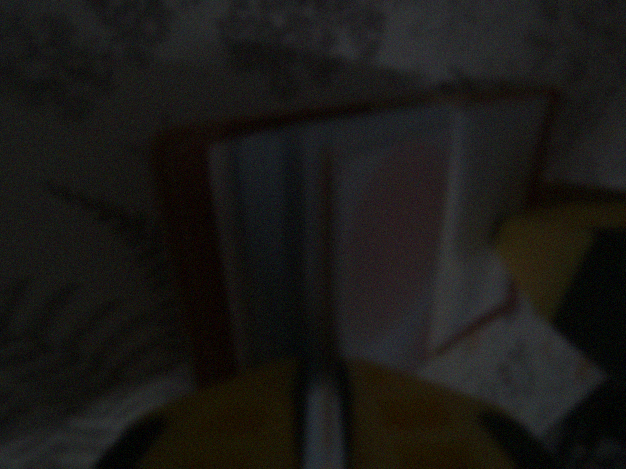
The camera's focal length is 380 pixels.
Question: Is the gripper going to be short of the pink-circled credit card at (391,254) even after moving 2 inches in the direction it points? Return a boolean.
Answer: False

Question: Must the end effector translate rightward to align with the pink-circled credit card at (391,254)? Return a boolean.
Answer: True

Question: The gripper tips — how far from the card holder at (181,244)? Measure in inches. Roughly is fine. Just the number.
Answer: 2

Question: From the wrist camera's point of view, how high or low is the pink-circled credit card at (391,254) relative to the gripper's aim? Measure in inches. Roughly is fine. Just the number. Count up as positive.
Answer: 1

